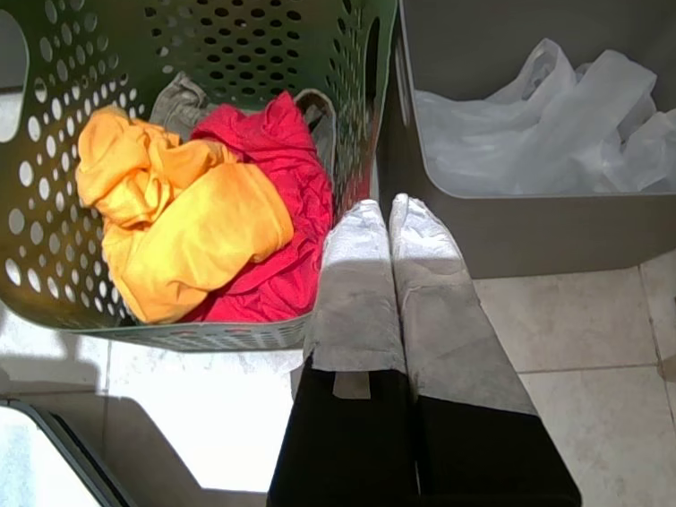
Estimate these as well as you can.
the yellow garment seen at (x=184, y=229) distance from viewpoint: 54.1 cm
straight-line distance the surface at (x=149, y=478) to the yellow garment seen at (x=184, y=229): 28.3 cm
depth of the green laundry basket seen at (x=33, y=212): 45.3 cm
point-to-point distance the red garment seen at (x=275, y=158)–the green laundry basket seen at (x=33, y=212): 24.0 cm
